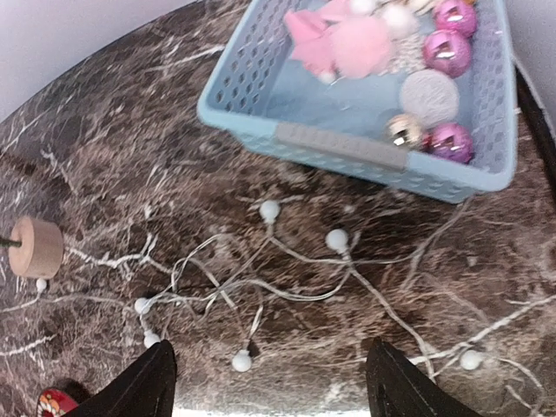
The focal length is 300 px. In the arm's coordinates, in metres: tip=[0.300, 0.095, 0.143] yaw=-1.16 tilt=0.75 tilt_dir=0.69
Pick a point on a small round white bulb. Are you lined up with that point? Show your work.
Small round white bulb: at (241, 362)
Spot straight below the gripper: (316, 320)
Offset right in the picture ~ -0.062 m
Offset up in the picture ~ -0.037 m
Picture right, in the arm's axes = (cos(yaw), sin(yaw)) = (cos(-1.16), sin(-1.16)) = (0.399, -0.917)
Picture up, in the arm's axes = (-sin(yaw), cos(yaw)) = (0.917, 0.399)
Move = offset right * picture right + offset up * picture up = -0.062 * (0.399, -0.917) + (-0.037) * (0.917, 0.399) = (-0.059, 0.042) m
Target = tip + move = (0.300, 0.095) + (-0.059, 0.042) = (0.241, 0.137) m
Length of the move = sqrt((-0.059)**2 + 0.042**2) = 0.072 m
Lined up (within 0.02 m)? 0.072 >= 0.02, so no
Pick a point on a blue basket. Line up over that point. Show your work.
Blue basket: at (259, 95)
Spot straight below the gripper: (316, 320)
Offset right in the picture ~ -0.039 m
Offset up in the picture ~ 0.195 m
Picture right, in the arm's axes = (cos(yaw), sin(yaw)) = (cos(-1.16), sin(-1.16)) = (0.399, -0.917)
Picture up, in the arm's axes = (-sin(yaw), cos(yaw)) = (0.917, 0.399)
Move = offset right * picture right + offset up * picture up = -0.039 * (0.399, -0.917) + 0.195 * (0.917, 0.399) = (0.163, 0.114) m
Target = tip + move = (0.300, 0.095) + (0.163, 0.114) = (0.463, 0.209) m
Length of the move = sqrt(0.163**2 + 0.114**2) = 0.199 m
Lined up before the move (within 0.02 m)? 0.199 >= 0.02, so no
